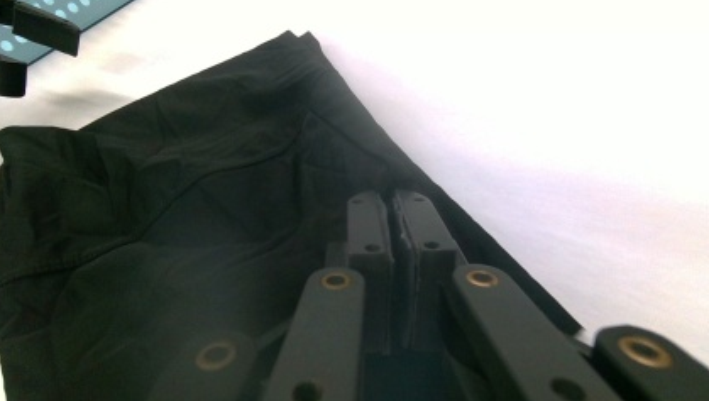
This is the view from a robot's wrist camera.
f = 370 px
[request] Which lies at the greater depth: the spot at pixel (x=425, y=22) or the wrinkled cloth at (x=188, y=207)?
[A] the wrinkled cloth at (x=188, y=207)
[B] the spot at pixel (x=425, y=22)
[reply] B
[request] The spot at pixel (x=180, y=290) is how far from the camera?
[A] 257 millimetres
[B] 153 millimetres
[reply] B
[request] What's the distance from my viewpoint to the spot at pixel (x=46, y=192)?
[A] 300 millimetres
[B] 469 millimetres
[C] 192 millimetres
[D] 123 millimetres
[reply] C
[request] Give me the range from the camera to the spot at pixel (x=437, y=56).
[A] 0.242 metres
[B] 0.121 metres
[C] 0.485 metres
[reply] A
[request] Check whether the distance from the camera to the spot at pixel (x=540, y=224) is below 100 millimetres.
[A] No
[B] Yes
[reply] A
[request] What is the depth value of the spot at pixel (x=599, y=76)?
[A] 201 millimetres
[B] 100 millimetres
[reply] A
